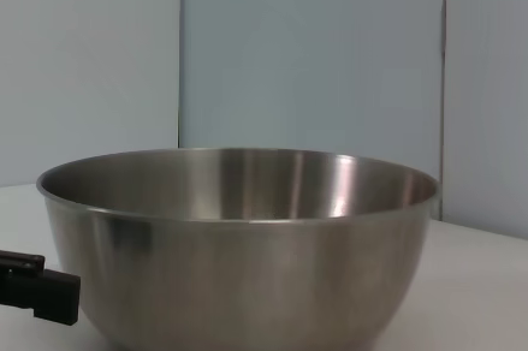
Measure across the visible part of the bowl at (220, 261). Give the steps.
Real size ≈ 17.9 cm
Edge pixels: (61, 262), (417, 262)
Size in the image = 417 − 61 = 356 px
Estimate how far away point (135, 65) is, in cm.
99.5
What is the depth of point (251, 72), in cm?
92.6
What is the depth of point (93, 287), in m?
0.364
